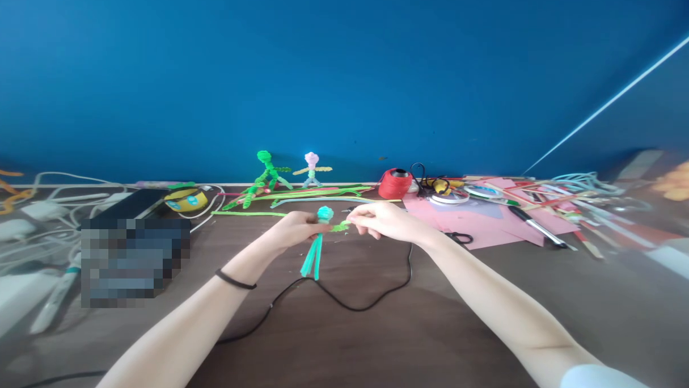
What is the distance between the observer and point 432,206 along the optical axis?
0.456 m

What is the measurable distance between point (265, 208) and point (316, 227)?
0.663 feet

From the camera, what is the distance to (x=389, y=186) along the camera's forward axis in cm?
44.6

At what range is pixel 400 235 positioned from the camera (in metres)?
0.223

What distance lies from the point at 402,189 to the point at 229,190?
0.434m

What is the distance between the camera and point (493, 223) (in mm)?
419

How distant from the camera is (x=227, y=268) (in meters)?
0.196

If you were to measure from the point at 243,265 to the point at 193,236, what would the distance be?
0.219 meters

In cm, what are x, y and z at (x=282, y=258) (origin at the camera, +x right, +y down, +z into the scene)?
(-11.1, 15.2, 31.4)

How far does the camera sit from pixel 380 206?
0.249m

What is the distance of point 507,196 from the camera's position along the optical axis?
494 mm

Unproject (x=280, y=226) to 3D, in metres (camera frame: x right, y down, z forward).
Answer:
(-0.088, 0.059, 0.243)

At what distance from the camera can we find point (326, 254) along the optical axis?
12.65 inches

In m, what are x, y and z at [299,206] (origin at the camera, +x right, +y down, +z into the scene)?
(-0.107, 0.039, 0.426)

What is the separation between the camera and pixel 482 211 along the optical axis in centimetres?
45.3

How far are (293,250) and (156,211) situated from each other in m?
0.312
